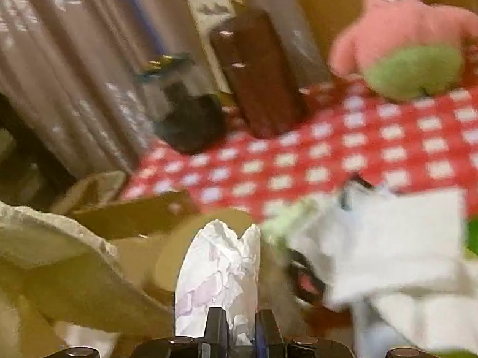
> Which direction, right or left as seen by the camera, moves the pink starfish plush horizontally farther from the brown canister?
right
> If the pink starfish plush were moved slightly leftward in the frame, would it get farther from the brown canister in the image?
no
